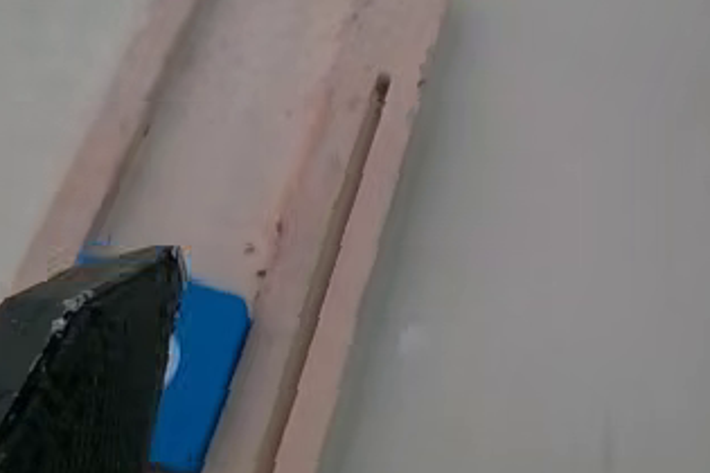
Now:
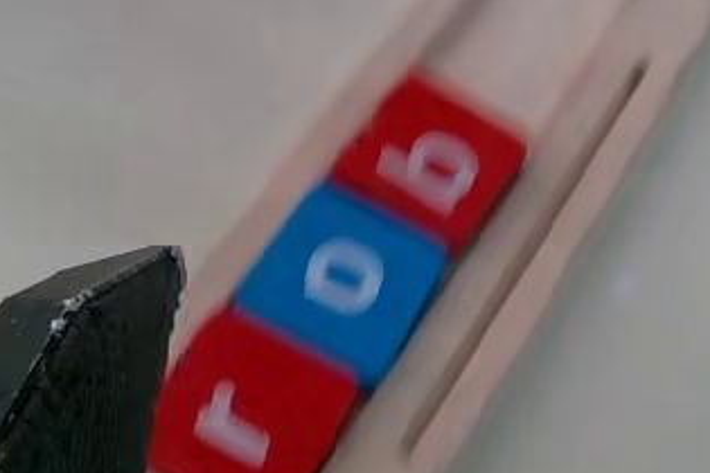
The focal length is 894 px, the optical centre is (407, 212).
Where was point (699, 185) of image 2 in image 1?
[473, 196]
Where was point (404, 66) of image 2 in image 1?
[128, 133]
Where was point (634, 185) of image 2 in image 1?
[406, 214]
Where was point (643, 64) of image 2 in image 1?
[385, 74]
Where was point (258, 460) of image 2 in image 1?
out of view
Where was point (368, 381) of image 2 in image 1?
out of view
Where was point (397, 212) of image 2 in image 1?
hidden
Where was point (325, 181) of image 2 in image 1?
hidden
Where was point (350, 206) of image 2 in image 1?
hidden
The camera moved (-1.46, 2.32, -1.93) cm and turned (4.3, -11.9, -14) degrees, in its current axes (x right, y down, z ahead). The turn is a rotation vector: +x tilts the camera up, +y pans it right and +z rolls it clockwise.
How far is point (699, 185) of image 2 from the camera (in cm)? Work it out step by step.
Match in image 1: (473, 196)
Lens distortion: small
Without the rotation = (473, 196) rotated by (-4.3, 11.9, 14) degrees = (658, 304)
Shift in y = 304 - 185 = 119 px
Pixels from centre = 304 - 212 = 92 px
Depth = (focal length · move down - pixels from centre · move ahead) / shift = (894 · 2.32 - 92 · (-1.93)) / 119 = (2074.08 - (-177.56)) / 119 = 2251.64 / 119 = 18.9 cm
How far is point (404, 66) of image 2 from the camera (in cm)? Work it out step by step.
Match in image 1: (128, 133)
Lens distortion: small
Without the rotation = (128, 133) rotated by (-4.3, 11.9, 14) degrees = (339, 161)
Shift in y = 161 - 66 = 95 px
Pixels from centre = 161 - 212 = -51 px
Depth = (focal length · move down - pixels from centre · move ahead) / shift = (894 · 2.32 - (-51) · (-1.93)) / 95 = (2074.08 - 98.43) / 95 = 1975.65 / 95 = 20.8 cm
